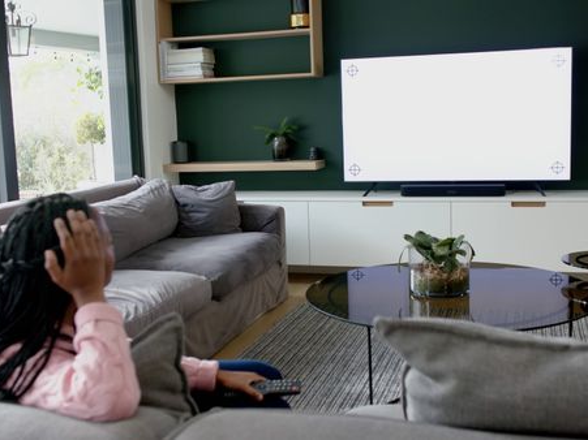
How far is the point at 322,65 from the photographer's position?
5.42 m

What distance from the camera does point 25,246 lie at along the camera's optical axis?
1.09m

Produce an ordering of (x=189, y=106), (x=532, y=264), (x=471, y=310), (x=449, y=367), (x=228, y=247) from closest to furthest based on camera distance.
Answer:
1. (x=449, y=367)
2. (x=471, y=310)
3. (x=228, y=247)
4. (x=532, y=264)
5. (x=189, y=106)

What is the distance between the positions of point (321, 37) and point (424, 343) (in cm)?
458

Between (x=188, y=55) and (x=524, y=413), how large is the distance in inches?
188

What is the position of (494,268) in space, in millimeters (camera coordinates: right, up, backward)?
(867, -211, -3361)

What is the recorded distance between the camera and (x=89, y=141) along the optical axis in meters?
5.26

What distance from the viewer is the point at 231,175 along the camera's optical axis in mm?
5812

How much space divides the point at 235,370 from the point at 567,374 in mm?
900

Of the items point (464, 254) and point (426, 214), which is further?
point (426, 214)

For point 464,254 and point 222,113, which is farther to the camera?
point 222,113

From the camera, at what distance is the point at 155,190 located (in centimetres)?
429

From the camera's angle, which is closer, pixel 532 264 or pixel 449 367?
pixel 449 367

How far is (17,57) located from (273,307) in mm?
2015

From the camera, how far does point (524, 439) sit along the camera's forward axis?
3.15ft

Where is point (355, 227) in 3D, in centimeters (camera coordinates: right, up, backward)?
(40, -5, -514)

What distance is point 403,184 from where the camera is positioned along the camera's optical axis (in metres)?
5.33

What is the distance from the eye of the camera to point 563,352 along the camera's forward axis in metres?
1.00

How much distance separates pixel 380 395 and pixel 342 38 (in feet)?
10.0

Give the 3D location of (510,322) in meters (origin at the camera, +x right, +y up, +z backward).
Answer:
(0.70, -0.33, -2.52)

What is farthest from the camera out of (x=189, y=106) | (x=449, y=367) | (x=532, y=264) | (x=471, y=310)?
(x=189, y=106)

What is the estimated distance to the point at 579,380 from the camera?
0.97 metres

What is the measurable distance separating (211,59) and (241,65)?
224 millimetres
